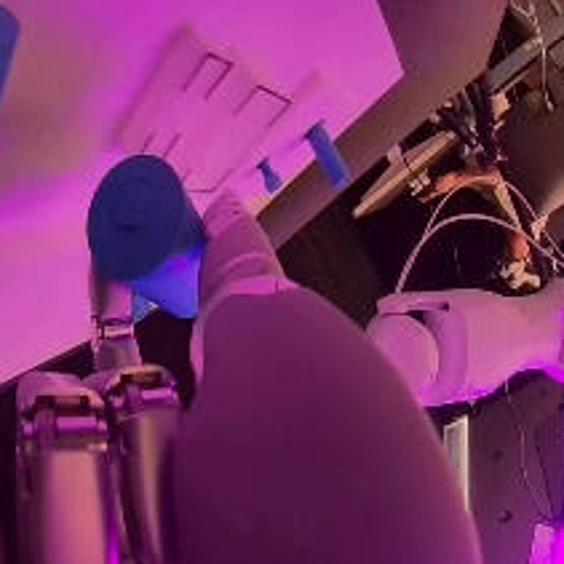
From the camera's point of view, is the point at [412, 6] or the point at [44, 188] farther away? It's the point at [412, 6].
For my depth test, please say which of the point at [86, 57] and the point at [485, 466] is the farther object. The point at [485, 466] is the farther one.
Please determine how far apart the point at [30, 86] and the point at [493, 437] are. 3132 mm or so.
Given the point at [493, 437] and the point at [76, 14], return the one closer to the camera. The point at [76, 14], by the look of it.
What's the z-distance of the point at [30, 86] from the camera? Depth: 91 mm.
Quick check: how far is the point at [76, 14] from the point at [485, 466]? ~2944 mm
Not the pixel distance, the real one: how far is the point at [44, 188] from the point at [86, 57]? Approximately 58 mm.
